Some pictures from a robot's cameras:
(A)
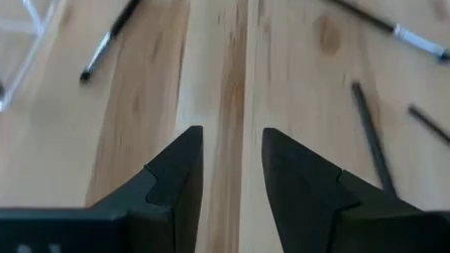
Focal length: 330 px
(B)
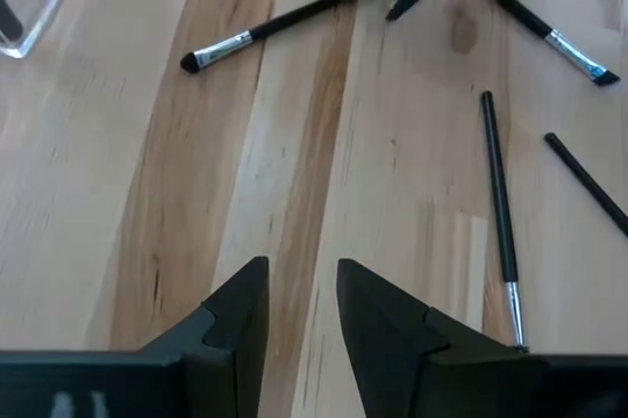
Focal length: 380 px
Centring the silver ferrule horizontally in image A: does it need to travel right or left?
left

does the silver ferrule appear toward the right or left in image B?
right

